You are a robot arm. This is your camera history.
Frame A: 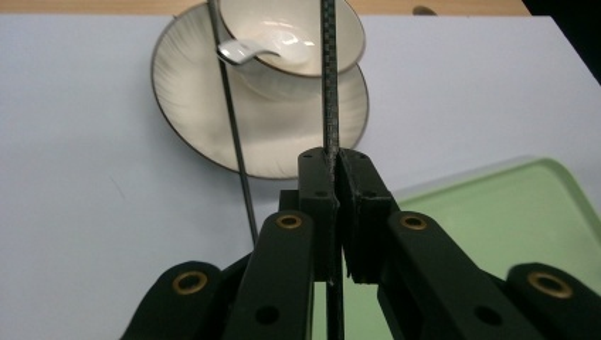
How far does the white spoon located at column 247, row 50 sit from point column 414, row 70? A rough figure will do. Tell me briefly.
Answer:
Somewhere around 24 cm.
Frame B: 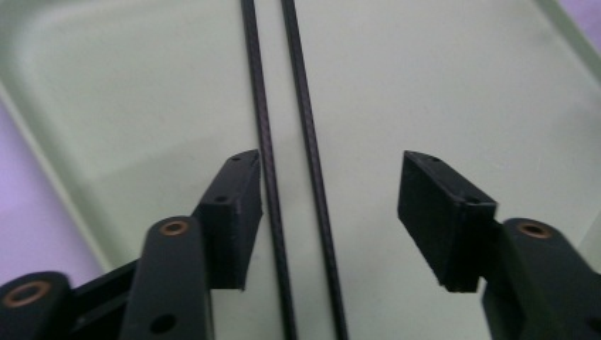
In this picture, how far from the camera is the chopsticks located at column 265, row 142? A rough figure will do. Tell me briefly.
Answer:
Around 14 cm.
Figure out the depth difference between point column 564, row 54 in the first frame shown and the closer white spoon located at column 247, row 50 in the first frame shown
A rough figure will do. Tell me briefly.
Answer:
Looks like 29 cm.
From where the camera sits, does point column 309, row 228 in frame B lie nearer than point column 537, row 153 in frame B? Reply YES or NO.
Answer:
YES
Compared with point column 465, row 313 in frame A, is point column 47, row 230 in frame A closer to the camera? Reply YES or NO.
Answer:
NO
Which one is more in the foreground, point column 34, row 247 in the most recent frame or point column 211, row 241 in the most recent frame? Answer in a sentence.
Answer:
Point column 211, row 241 in the most recent frame is nearer the lens.
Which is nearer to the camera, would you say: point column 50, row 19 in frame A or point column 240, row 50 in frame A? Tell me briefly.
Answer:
Point column 240, row 50 in frame A, it seems.
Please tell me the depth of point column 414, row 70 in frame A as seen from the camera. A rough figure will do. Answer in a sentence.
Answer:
The camera is 36 cm from point column 414, row 70 in frame A.
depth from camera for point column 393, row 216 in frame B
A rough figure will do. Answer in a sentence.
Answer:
Its depth is about 16 cm.
